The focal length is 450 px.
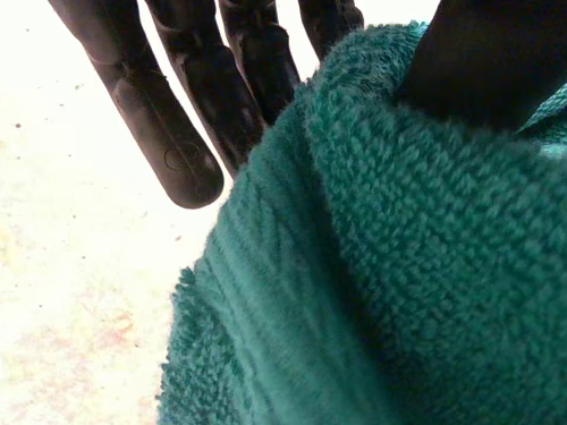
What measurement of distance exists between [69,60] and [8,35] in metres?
0.096

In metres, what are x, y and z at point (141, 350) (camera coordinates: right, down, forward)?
(-0.199, 0.195, 0.644)

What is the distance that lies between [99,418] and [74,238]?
249 millimetres

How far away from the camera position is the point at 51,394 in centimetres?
61.6

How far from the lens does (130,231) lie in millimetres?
674

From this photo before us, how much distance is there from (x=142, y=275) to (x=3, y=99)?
339mm

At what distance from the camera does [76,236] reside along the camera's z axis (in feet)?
2.168

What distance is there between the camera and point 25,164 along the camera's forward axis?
670mm

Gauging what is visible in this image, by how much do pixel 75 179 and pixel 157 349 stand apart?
0.277 meters

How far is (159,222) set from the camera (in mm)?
683

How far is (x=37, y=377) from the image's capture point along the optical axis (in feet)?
2.026

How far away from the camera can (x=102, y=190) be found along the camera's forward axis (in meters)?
0.679

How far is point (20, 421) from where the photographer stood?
604 millimetres

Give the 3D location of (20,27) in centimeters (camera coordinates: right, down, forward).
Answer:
(-41.0, -29.0, 70.9)
